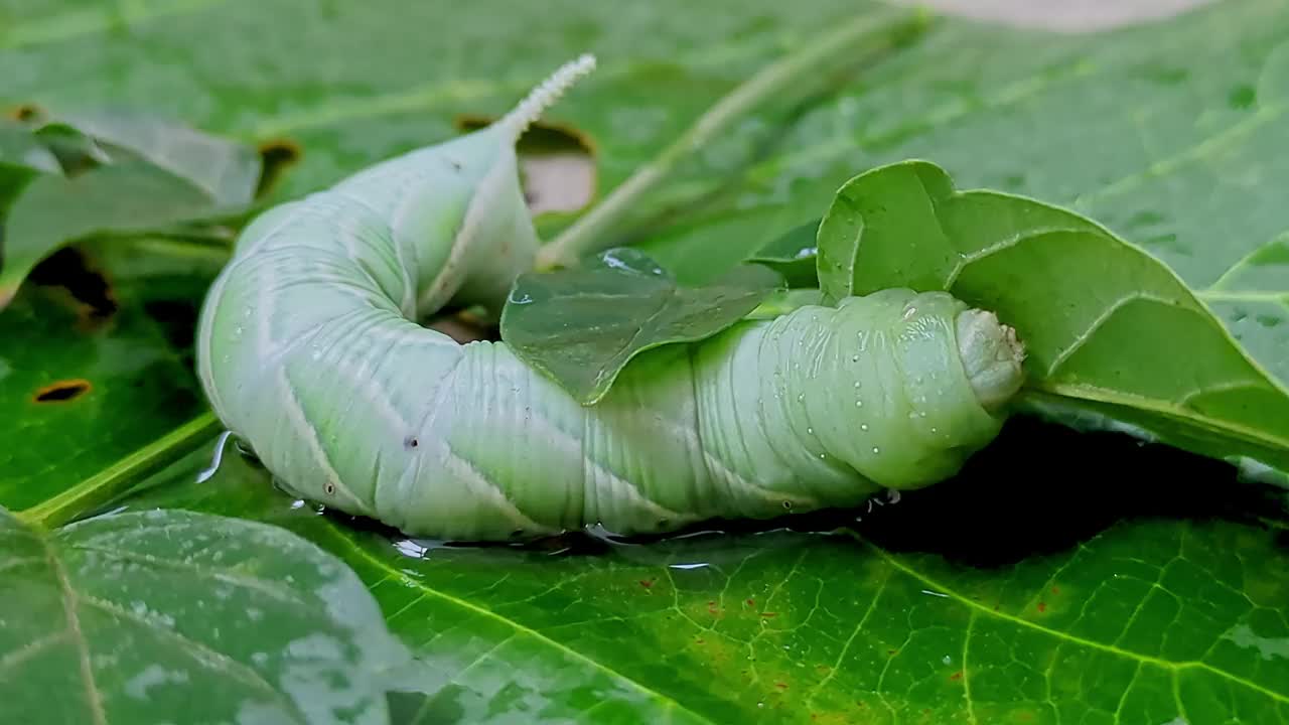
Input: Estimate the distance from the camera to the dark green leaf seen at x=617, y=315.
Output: Approximately 132 mm.
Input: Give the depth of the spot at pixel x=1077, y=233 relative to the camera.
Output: Roughly 116 mm from the viewpoint.
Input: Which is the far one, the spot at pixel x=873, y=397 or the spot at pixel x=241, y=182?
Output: Looks like the spot at pixel x=241, y=182.
